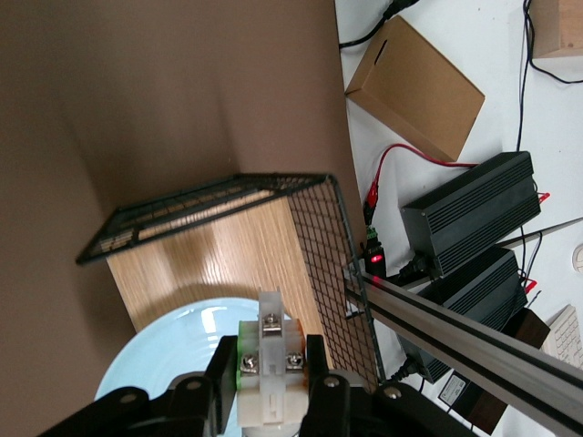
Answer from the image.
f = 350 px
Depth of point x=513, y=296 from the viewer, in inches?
Roughly 24.1 in.
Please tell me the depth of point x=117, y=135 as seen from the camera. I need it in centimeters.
I'd estimate 40.0 cm.
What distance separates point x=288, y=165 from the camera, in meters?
I'd estimate 0.484 m.
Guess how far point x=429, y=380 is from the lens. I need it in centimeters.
Around 56.9 cm.
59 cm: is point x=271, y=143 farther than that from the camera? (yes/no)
no
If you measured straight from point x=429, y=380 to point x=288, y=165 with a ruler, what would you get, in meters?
0.414 m or so.
